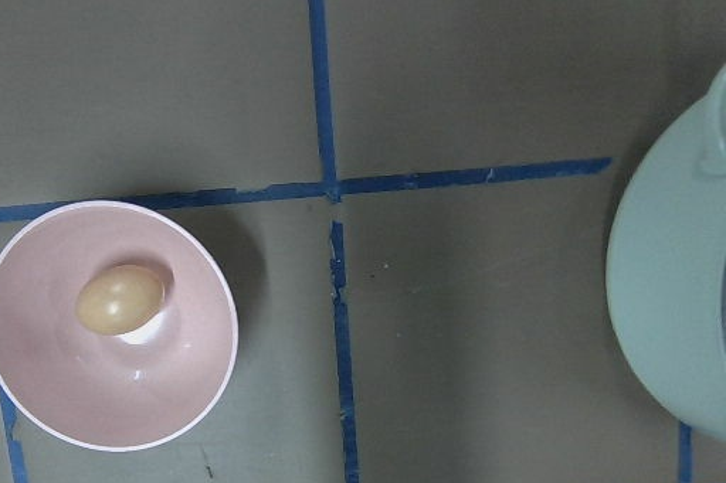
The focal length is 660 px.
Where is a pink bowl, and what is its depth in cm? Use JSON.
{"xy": [128, 391], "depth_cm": 42.9}
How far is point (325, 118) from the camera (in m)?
0.414
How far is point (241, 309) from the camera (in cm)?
44.3
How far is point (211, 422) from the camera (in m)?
0.461
